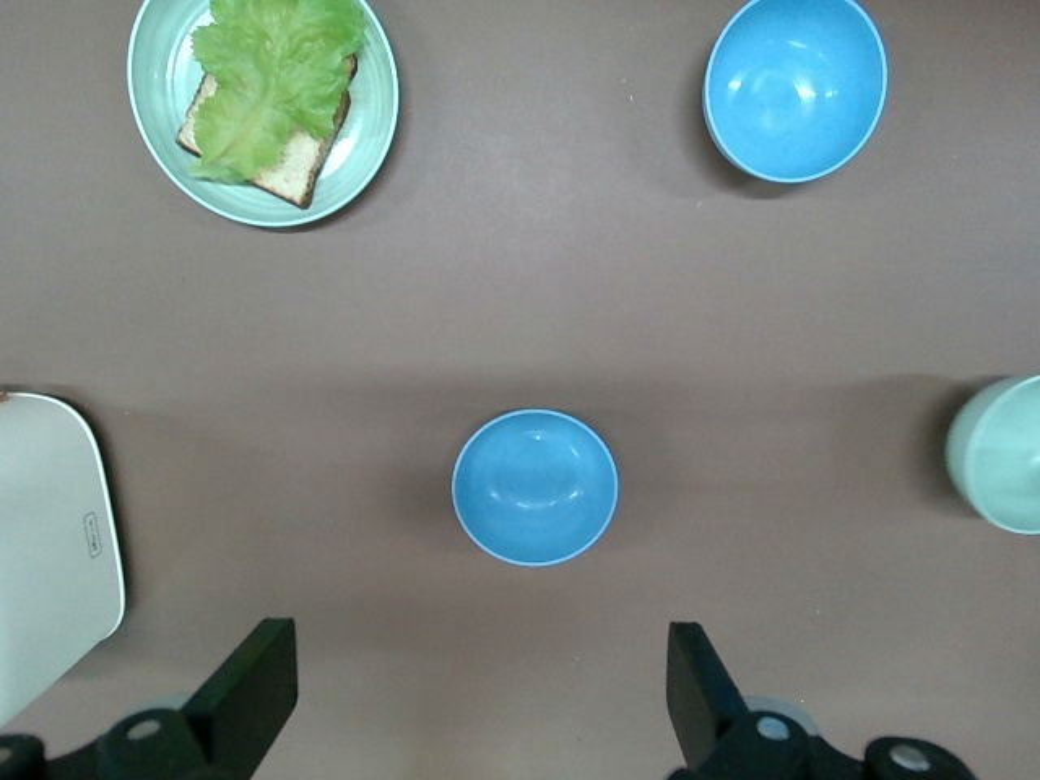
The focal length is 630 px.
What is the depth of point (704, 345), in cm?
54.1
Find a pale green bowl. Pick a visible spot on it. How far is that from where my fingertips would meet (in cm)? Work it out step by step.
Where the fingertips would meet: at (485, 635), depth: about 16.4 cm
Pale green bowl: at (995, 434), depth: about 54.4 cm
Ahead = object depth - fingertip depth = 54.4 - 16.4 = 38.0 cm
Right of the fingertips: about 42.0 cm
Down from the fingertips: about -2.9 cm
Straight-line distance = sqrt(ahead^2 + right^2 + down^2) = sqrt(38.0^2 + 42.0^2 + (-2.9)^2) = 56.7 cm
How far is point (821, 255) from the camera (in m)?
0.527
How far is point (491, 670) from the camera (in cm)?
60.2
